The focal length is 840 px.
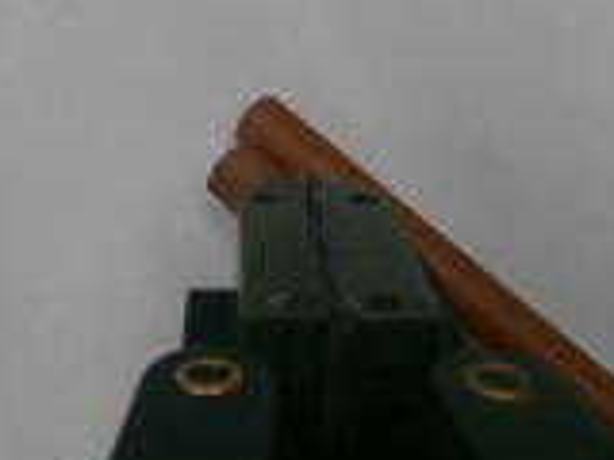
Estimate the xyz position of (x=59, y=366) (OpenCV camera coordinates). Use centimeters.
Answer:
(-3.3, 1.8, 10.9)

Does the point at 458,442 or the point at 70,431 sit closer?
the point at 458,442

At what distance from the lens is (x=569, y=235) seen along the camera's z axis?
11.9 centimetres

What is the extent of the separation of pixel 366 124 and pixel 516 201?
0.078ft

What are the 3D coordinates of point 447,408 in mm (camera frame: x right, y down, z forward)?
(10, 14, 66)

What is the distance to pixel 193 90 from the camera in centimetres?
12.6

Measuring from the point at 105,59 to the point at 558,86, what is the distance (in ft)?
0.23

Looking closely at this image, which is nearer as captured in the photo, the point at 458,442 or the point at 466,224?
the point at 458,442

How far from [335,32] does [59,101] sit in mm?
44

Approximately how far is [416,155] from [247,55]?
0.03 m

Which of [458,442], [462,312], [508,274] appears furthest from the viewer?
[508,274]

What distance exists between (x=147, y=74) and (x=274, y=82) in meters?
0.02

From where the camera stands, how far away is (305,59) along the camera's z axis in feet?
0.42

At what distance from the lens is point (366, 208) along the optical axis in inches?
3.57

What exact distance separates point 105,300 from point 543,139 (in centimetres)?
6.7

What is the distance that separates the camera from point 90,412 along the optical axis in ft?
0.35

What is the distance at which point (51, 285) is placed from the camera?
0.11 metres

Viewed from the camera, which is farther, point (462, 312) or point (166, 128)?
point (166, 128)

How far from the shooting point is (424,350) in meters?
0.07

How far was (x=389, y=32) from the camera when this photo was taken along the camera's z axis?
0.431 feet

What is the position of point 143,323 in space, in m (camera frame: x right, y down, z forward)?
(-0.022, 0.013, 0.112)

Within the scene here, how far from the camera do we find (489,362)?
7.2 centimetres

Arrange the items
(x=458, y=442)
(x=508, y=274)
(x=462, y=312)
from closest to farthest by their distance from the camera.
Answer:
(x=458, y=442) < (x=462, y=312) < (x=508, y=274)
